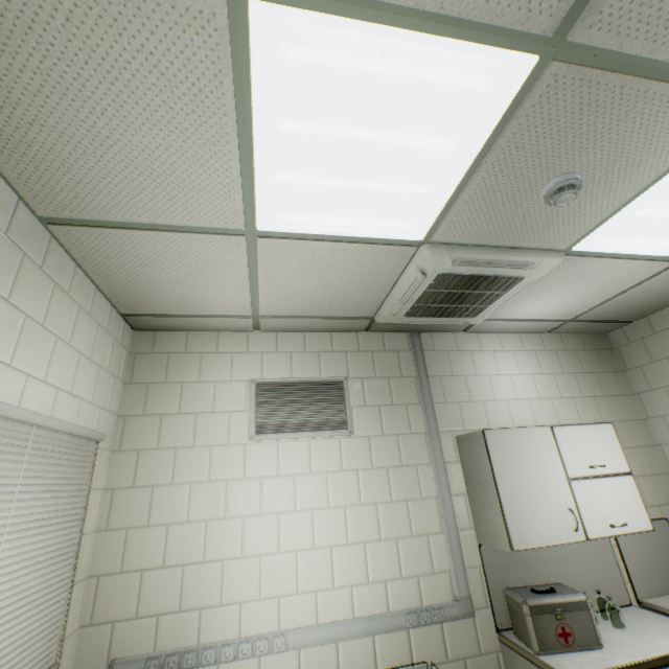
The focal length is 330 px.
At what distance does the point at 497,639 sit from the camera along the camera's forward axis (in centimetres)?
237

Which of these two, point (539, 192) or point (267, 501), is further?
point (267, 501)

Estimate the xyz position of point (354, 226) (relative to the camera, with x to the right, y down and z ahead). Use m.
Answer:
(0.11, -0.59, 1.81)

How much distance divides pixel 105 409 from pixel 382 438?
2.06 meters

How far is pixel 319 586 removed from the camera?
230 centimetres

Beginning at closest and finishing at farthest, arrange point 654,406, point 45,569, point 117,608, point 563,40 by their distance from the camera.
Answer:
point 563,40 < point 45,569 < point 117,608 < point 654,406

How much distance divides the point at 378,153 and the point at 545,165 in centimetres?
79

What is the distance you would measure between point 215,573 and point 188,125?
101 inches

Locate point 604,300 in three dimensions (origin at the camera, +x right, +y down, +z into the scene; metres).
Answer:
(2.39, -0.30, 2.96)

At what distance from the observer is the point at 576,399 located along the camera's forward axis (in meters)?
3.30

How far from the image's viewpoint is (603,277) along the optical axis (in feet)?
8.35

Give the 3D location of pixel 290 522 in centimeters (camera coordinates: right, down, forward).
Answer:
(-32, 136, 243)

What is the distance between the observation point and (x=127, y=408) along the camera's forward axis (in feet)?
8.30

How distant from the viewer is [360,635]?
7.23 feet

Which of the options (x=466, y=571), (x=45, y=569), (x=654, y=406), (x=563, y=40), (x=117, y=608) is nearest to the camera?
(x=563, y=40)

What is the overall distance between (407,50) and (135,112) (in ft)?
3.12

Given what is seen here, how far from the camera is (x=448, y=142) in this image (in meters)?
1.39

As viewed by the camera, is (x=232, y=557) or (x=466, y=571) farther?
(x=466, y=571)

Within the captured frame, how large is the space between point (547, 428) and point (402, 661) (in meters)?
1.94

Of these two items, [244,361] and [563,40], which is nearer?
[563,40]

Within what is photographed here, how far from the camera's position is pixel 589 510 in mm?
2443

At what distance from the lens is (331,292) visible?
2.43 meters

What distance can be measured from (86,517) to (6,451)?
97 cm
